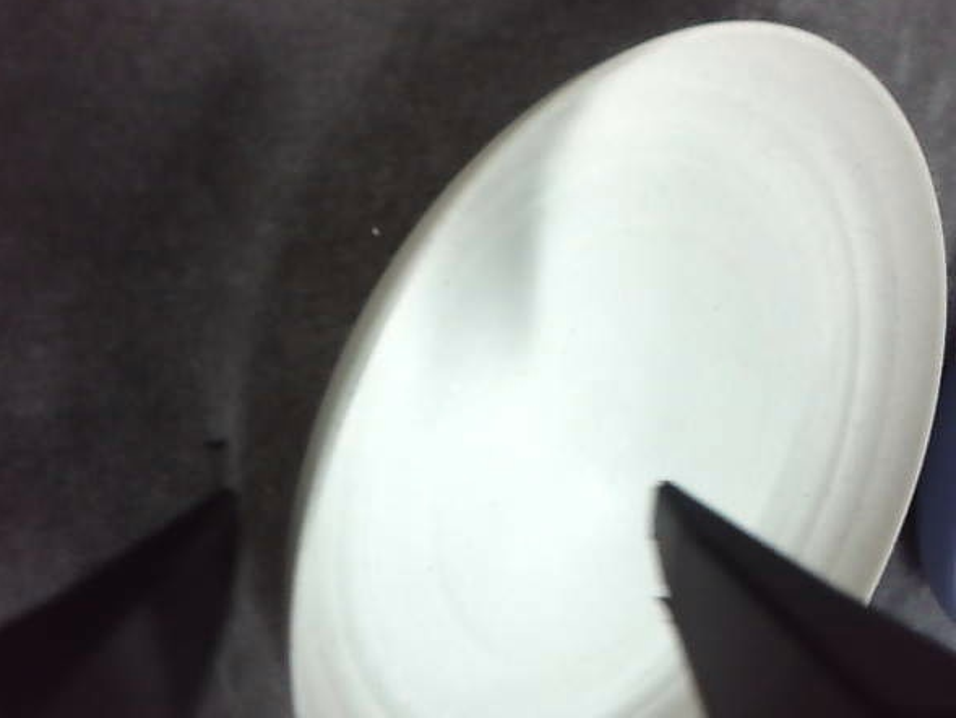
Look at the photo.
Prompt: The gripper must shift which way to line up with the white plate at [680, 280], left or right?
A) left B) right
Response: B

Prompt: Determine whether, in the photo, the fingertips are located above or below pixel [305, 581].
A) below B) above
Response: B

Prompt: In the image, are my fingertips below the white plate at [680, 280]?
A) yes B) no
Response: A

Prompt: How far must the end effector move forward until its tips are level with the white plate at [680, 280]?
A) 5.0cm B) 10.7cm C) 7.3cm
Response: C

